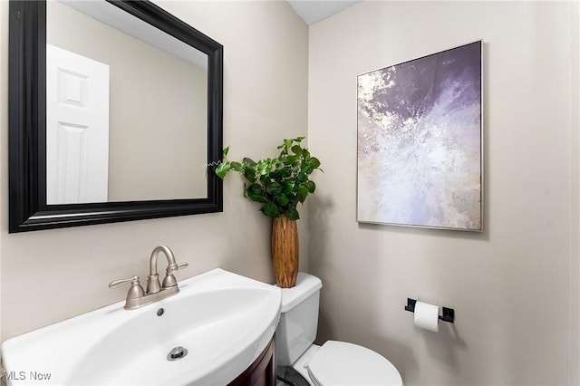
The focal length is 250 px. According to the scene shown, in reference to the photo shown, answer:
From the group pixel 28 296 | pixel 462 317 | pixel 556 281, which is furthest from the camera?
pixel 462 317

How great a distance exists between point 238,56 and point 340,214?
40.6 inches

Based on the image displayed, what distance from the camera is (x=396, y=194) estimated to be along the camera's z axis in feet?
4.31

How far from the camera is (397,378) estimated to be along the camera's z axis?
1.05 metres

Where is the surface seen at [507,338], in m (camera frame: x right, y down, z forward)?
(0.96, 0.64, 1.09)

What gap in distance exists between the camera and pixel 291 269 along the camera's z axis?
1.27 metres

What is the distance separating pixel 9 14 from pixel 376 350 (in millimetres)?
1958

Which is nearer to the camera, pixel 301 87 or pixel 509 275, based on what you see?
pixel 509 275

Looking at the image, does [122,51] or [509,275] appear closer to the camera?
[122,51]

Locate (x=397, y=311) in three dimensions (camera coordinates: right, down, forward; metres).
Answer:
(0.58, 0.64, 1.34)

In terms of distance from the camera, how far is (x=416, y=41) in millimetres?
1284

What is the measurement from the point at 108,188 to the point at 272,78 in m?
0.99

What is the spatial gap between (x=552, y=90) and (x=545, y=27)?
0.26 m

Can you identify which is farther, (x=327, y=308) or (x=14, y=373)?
(x=327, y=308)

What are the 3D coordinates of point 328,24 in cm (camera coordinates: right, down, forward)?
(25, -108, 159)

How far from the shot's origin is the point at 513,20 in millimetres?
1061

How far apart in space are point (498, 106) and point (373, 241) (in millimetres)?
856

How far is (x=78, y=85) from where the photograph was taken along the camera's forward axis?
72 centimetres

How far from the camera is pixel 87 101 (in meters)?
0.74

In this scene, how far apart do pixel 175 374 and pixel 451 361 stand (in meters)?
1.34

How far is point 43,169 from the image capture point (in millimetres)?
658

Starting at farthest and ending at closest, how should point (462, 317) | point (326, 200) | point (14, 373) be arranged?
point (326, 200), point (462, 317), point (14, 373)

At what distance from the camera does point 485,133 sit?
3.65ft
